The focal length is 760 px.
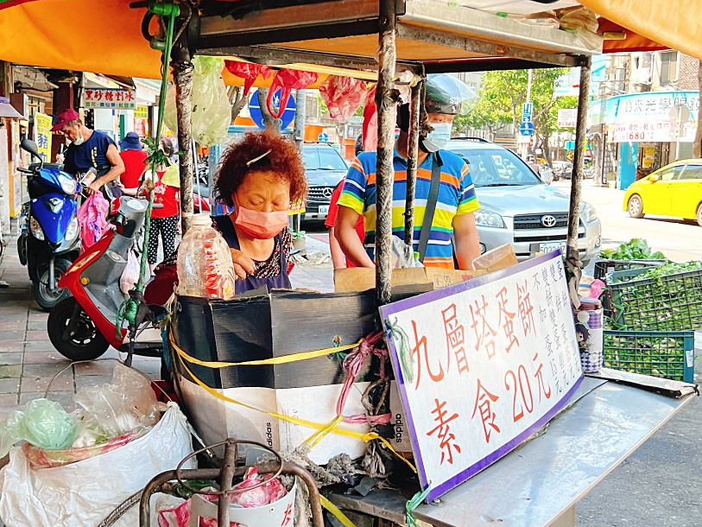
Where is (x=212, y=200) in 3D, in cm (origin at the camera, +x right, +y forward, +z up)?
(-69, 377, 32)

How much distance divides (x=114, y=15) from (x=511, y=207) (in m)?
7.40

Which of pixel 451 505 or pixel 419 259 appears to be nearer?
pixel 451 505

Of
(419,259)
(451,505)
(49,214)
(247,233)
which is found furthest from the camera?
(49,214)

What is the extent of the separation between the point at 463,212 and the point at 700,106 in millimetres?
20874

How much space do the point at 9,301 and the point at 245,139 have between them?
604cm

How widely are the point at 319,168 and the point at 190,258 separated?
47.6 feet

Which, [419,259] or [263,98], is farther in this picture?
[263,98]

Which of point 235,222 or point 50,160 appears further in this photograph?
point 50,160

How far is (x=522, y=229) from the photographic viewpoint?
31.6ft

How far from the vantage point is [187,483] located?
75.0 inches

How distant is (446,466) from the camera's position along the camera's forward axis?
2068 mm

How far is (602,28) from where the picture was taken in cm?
323

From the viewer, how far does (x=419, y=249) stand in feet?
13.1

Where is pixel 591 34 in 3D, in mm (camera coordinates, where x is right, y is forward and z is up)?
(894, 2886, 855)

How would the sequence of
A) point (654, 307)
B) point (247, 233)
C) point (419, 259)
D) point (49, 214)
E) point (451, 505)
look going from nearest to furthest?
1. point (451, 505)
2. point (247, 233)
3. point (419, 259)
4. point (654, 307)
5. point (49, 214)

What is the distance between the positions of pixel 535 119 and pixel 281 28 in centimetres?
4203

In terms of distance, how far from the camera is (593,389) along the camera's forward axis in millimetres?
3115

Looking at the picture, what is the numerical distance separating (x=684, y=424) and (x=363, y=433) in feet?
13.5

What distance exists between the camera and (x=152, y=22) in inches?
108

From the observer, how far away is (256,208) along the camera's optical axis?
3014 millimetres

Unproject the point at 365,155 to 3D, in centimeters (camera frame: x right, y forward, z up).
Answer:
(8, 397, 56)

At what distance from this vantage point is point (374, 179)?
398 centimetres
